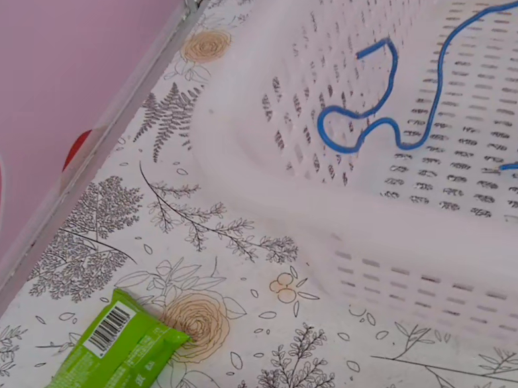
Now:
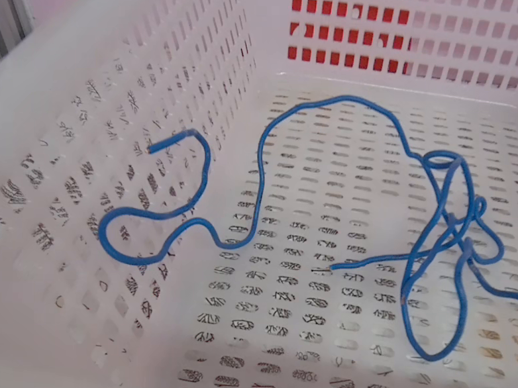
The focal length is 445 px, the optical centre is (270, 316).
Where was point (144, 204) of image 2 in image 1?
[344, 105]
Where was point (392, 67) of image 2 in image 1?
out of view
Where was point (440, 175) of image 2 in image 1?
out of view
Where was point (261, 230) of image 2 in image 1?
[433, 134]
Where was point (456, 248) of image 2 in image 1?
out of view
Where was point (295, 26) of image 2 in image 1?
out of view
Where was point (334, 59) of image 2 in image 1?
out of view
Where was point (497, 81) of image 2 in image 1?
out of view
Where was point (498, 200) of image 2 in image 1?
out of view
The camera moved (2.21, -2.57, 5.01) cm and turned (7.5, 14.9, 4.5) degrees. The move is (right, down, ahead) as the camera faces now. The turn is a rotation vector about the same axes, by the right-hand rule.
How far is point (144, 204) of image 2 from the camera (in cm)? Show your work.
Same point in image 1: (344, 105)
Lens distortion: small, but non-square pixels can throw off triangulation
Depth ≈ 18.3 cm
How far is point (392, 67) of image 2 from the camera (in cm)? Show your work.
Same point in image 1: out of view, so can't triangulate
Depth ≈ 32.2 cm
